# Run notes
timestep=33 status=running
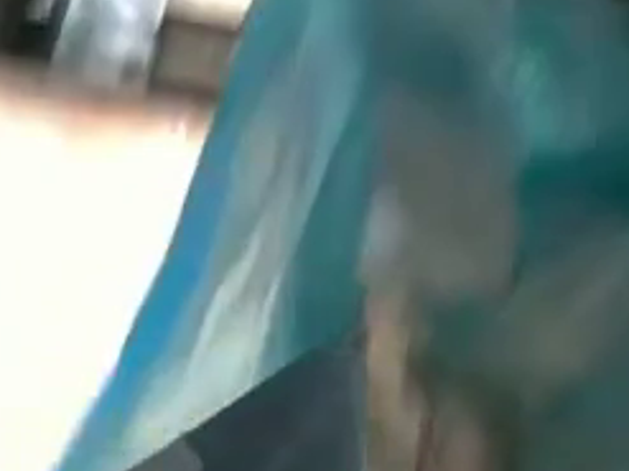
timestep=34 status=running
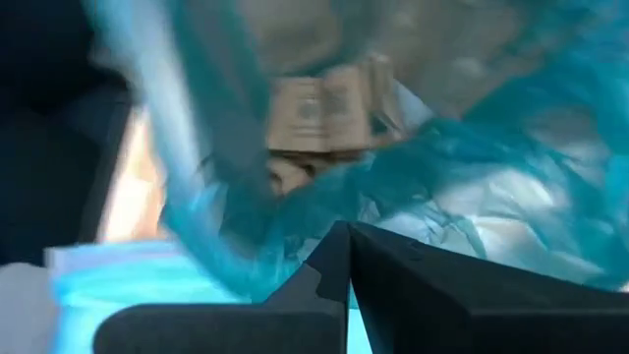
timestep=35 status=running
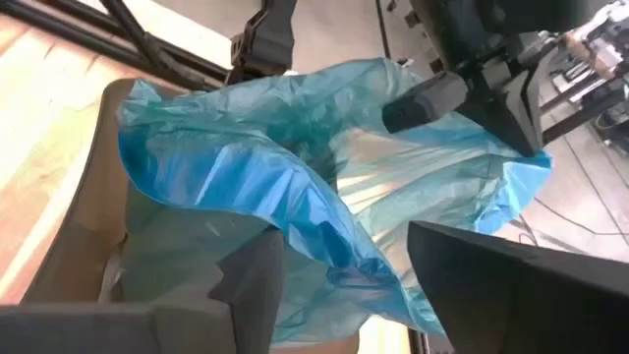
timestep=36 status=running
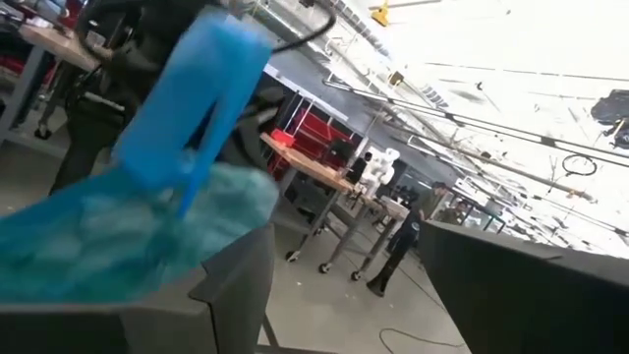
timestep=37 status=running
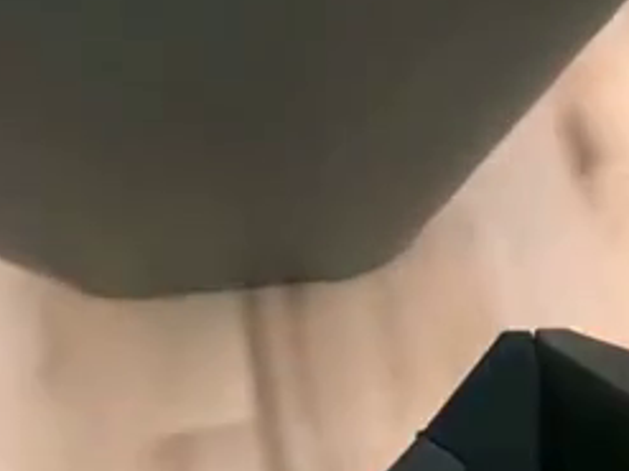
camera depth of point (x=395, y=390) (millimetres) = 284
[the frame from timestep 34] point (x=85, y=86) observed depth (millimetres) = 393
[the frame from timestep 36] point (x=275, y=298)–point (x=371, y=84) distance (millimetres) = 3972
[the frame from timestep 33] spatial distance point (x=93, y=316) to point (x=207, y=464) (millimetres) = 350
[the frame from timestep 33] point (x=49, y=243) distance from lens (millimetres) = 424
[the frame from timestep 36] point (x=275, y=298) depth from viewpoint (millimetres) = 2600
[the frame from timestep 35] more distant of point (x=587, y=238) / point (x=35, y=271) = point (x=587, y=238)
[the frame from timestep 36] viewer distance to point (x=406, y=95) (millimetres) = 5405
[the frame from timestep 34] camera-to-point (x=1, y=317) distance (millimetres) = 324
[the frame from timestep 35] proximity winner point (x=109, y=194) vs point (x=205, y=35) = point (x=109, y=194)
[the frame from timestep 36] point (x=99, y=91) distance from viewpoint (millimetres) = 488
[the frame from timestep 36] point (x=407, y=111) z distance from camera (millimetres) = 5524
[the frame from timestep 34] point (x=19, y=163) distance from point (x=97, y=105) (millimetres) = 106
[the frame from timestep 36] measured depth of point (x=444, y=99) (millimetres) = 5207
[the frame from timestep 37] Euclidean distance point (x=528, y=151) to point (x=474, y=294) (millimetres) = 63
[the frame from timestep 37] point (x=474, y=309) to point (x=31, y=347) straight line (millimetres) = 151
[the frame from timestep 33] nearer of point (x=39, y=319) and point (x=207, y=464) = point (x=207, y=464)
